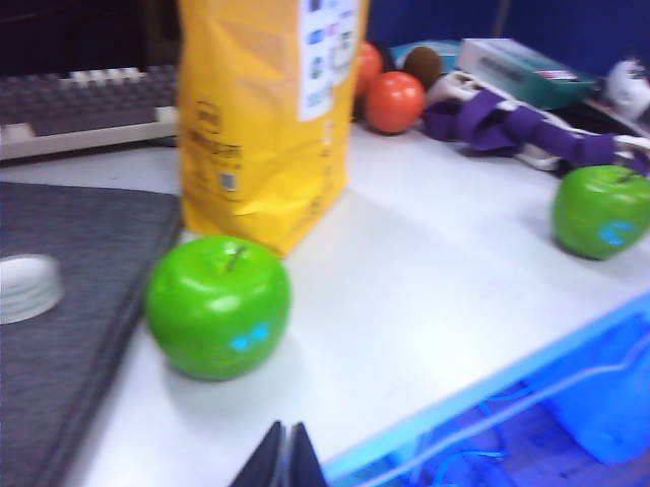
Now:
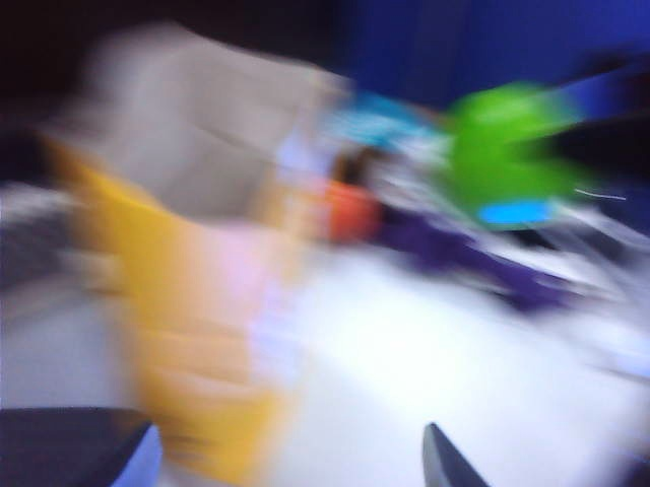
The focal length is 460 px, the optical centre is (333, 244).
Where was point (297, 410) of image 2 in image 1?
[335, 222]
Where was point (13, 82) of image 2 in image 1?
out of view
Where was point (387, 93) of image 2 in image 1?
[439, 38]
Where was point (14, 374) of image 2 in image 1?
[84, 182]
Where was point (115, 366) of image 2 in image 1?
[171, 185]
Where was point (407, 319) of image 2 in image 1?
[451, 180]
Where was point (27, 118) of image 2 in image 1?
out of view
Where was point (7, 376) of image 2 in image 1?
[78, 183]
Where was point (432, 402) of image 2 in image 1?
[473, 228]
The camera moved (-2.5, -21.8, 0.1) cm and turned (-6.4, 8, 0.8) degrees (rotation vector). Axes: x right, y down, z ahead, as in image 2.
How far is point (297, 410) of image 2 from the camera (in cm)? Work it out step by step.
Same point in image 1: (335, 222)
Lens distortion: small
Without the rotation = (335, 222) rotated by (6.4, -8, -0.8) degrees = (269, 170)
Parallax in y = 170 − 410 = -240 px
Pixels from centre = 170 − 244 = -74 px
Depth = (focal length × move down − pixels from centre × move ahead) ÷ parallax = (460 × (-21.8) − (-74) × 0.1) ÷ (-240) = (-10028 − (-7.4)) ÷ (-240) = -10020.6 ÷ (-240) = 41.8 cm
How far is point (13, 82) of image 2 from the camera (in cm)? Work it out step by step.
Same point in image 1: out of view, so can't triangulate
Depth by eye ≈ 35.4 cm
